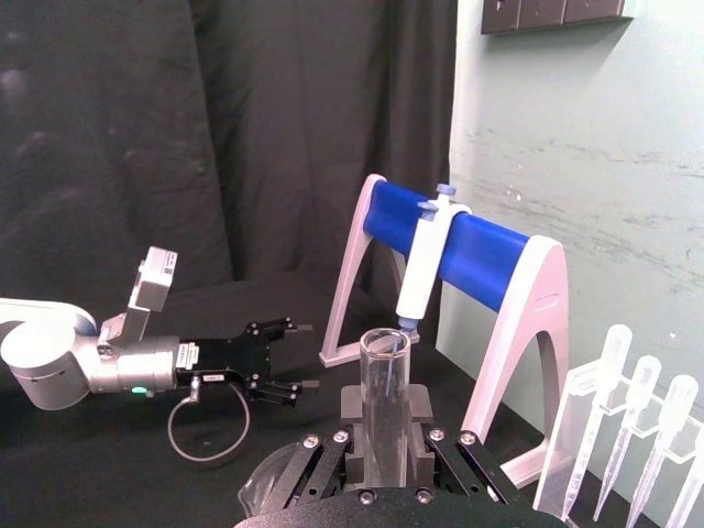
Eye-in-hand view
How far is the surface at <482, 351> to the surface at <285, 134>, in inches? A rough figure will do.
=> approx 26 inches
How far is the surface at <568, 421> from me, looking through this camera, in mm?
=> 338 millimetres.
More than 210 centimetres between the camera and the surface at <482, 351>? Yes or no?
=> no
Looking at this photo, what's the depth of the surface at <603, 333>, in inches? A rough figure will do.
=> Roughly 29 inches.
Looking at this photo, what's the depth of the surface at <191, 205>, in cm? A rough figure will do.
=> The surface at <191, 205> sits about 80 centimetres away.
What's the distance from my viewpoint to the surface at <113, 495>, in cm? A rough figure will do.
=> Maybe 44 centimetres.
